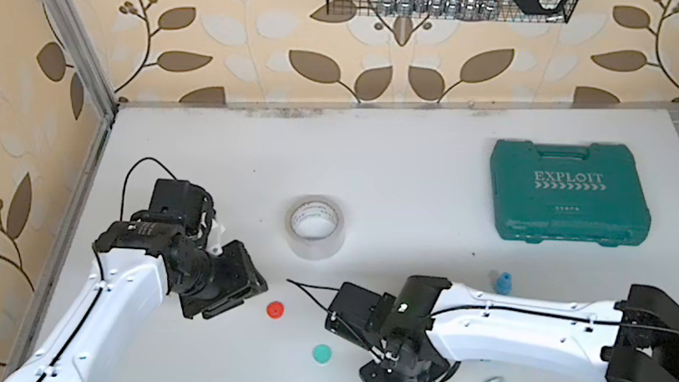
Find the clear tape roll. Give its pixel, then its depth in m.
(315, 226), 1.043 m
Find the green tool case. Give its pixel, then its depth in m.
(539, 192), 1.043 m
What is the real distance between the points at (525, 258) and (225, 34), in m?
0.666
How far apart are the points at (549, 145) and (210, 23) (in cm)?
65.2
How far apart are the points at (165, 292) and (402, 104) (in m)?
0.752
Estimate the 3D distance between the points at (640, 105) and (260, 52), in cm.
77.0
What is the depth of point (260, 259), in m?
1.067
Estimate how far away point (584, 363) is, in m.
0.496
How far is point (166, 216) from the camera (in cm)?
68.2
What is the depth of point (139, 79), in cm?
122.4
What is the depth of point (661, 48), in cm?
115.2
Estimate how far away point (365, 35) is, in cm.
113.3
